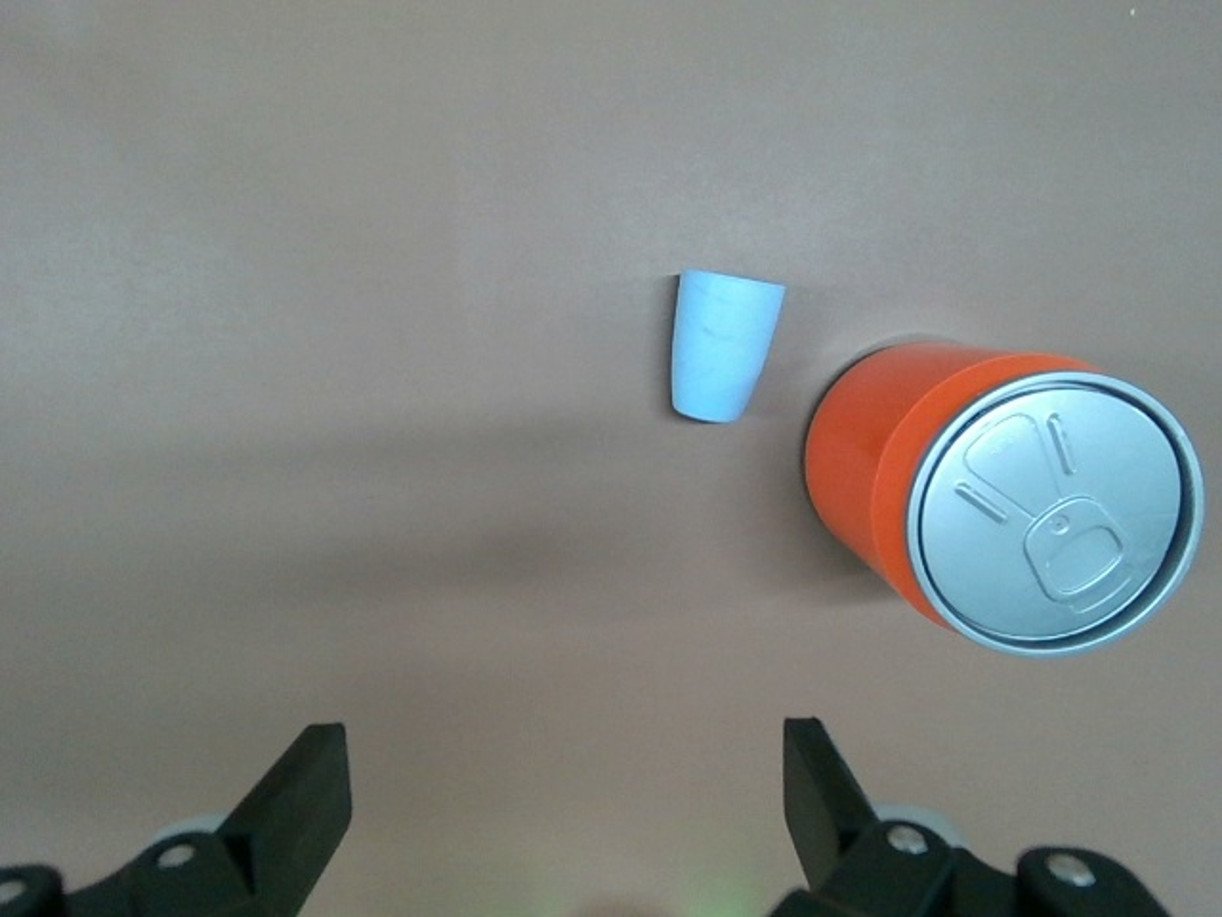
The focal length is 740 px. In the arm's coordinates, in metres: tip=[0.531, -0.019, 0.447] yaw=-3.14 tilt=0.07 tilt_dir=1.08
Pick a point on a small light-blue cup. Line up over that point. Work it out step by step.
Small light-blue cup: pixel (724, 344)
Going straight down, the gripper lands at: (615, 436)
Offset right in the image ≈ 0.081 m
Offset up in the image ≈ 0.076 m
Image right, in the arm's axes = (cos(yaw), sin(yaw)) = (cos(-3.14), sin(-3.14)) = (-1.000, -0.002)
Image up, in the arm's axes = (-sin(yaw), cos(yaw)) = (0.002, -1.000)
Move = offset right × image right + offset up × image up = 0.081 × (-1.000, -0.002) + 0.076 × (0.002, -1.000) = (-0.081, -0.076) m
Goal = tip + move = (0.531, -0.019) + (-0.081, -0.076) = (0.450, -0.095) m
Distance to move = √((-0.081)² + (-0.076)²) = 0.111 m
Lined up already (within 0.02 m)? 0.111 ≥ 0.02, so no
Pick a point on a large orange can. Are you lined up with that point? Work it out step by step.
Large orange can: pixel (953, 497)
Going straight down, the gripper lands at: (615, 436)
Offset right in the image ≈ 0.193 m
Offset up in the image ≈ -0.005 m
Image right, in the arm's axes = (cos(yaw), sin(yaw)) = (cos(-3.14), sin(-3.14)) = (-1.000, -0.002)
Image up, in the arm's axes = (-sin(yaw), cos(yaw)) = (0.002, -1.000)
Move = offset right × image right + offset up × image up = 0.193 × (-1.000, -0.002) + (-0.005) × (0.002, -1.000) = (-0.193, 0.005) m
Goal = tip + move = (0.531, -0.019) + (-0.193, 0.005) = (0.338, -0.014) m
Distance to move = √((-0.193)² + 0.005²) = 0.193 m
Lined up (within 0.02 m)? 0.193 ≥ 0.02, so no
